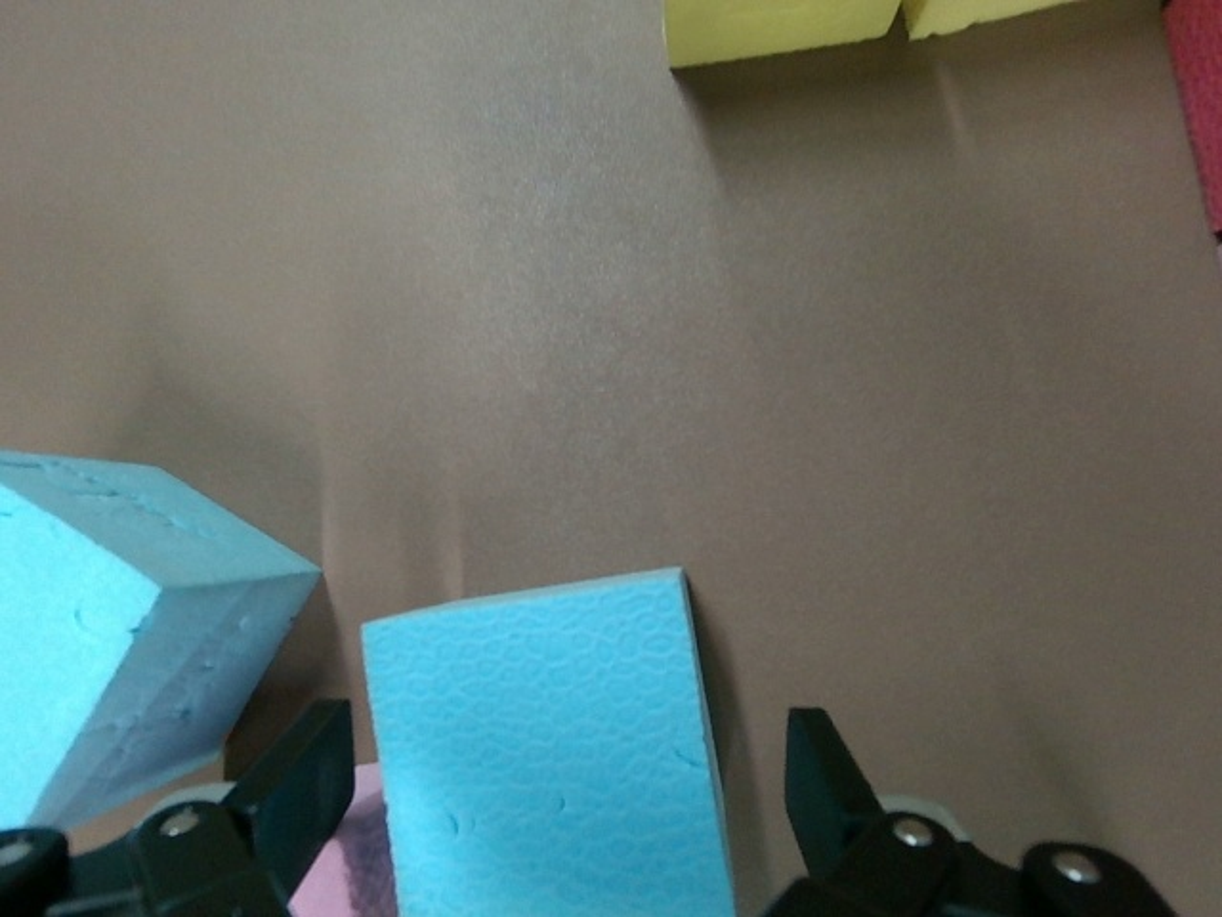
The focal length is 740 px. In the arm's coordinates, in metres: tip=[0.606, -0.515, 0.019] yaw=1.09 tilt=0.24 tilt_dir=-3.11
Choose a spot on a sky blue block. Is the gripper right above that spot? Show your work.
Sky blue block: pixel (541, 717)
Spot straight below the gripper: (570, 746)
Error right in the picture ≈ 0.003 m
Error up in the picture ≈ 0.014 m
Picture right, in the arm's axes = (cos(yaw), sin(yaw)) = (cos(1.09), sin(1.09)) = (0.462, 0.887)
Picture up, in the arm's axes = (-sin(yaw), cos(yaw)) = (-0.887, 0.462)
Move = error right × picture right + error up × picture up = 0.003 × (0.462, 0.887) + 0.014 × (-0.887, 0.462) = (-0.011, 0.009) m
Target = tip + move = (0.606, -0.515) + (-0.011, 0.009) = (0.595, -0.506) m
Distance to move = √((-0.011)² + 0.009²) = 0.014 m
Lined up (within 0.02 m)? 0.014 < 0.02, so yes
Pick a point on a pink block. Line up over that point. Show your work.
Pink block: pixel (350, 879)
Spot straight below the gripper: (570, 746)
Error right in the picture ≈ -0.056 m
Error up in the picture ≈ -0.035 m
Picture right, in the arm's axes = (cos(yaw), sin(yaw)) = (cos(1.09), sin(1.09)) = (0.462, 0.887)
Picture up, in the arm's axes = (-sin(yaw), cos(yaw)) = (-0.887, 0.462)
Move = error right × picture right + error up × picture up = -0.056 × (0.462, 0.887) + (-0.035) × (-0.887, 0.462) = (0.005, -0.066) m
Target = tip + move = (0.606, -0.515) + (0.005, -0.066) = (0.611, -0.581) m
Distance to move = √(0.005² + (-0.066)²) = 0.066 m
Lined up to begin with (within 0.02 m)? 0.066 ≥ 0.02, so no
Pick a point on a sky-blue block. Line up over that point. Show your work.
Sky-blue block: pixel (149, 606)
Spot straight below the gripper: (570, 746)
Error right in the picture ≈ -0.073 m
Error up in the picture ≈ 0.034 m
Picture right, in the arm's axes = (cos(yaw), sin(yaw)) = (cos(1.09), sin(1.09)) = (0.462, 0.887)
Picture up, in the arm's axes = (-sin(yaw), cos(yaw)) = (-0.887, 0.462)
Move = error right × picture right + error up × picture up = -0.073 × (0.462, 0.887) + 0.034 × (-0.887, 0.462) = (-0.064, -0.049) m
Target = tip + move = (0.606, -0.515) + (-0.064, -0.049) = (0.542, -0.564) m
Distance to move = √((-0.064)² + (-0.049)²) = 0.081 m
Lined up to begin with (within 0.02 m)? 0.081 ≥ 0.02, so no
